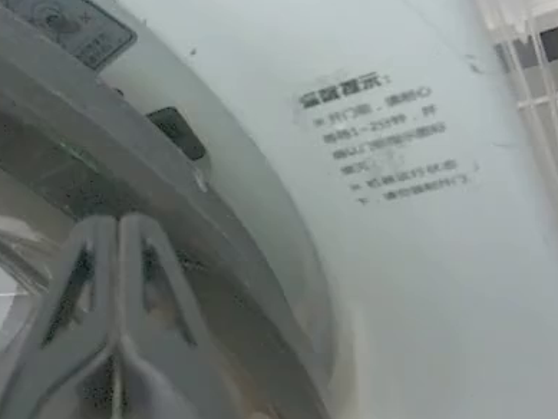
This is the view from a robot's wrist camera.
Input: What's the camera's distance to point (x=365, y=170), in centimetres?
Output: 20.5
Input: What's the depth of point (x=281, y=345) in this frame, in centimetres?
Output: 18.2
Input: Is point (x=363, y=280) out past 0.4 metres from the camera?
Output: no
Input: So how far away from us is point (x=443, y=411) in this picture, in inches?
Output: 12.2
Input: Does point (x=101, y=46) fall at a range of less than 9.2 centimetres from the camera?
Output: no
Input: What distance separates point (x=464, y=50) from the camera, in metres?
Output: 0.173
